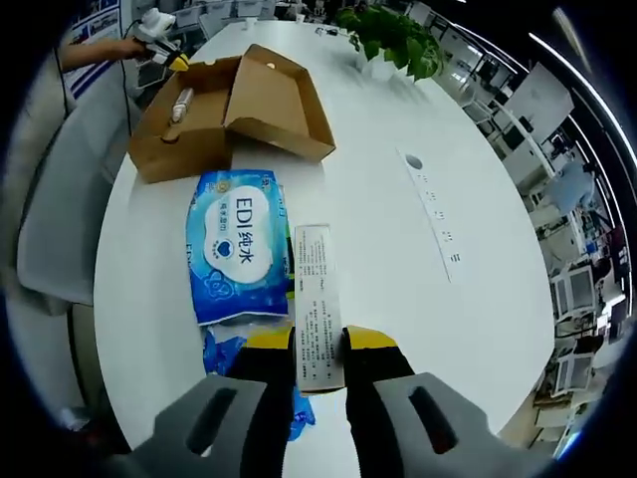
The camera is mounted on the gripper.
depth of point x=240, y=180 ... 23.8 cm
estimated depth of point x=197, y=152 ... 23.4 cm
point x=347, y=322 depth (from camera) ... 23.9 cm
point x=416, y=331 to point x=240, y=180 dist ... 30.7 cm
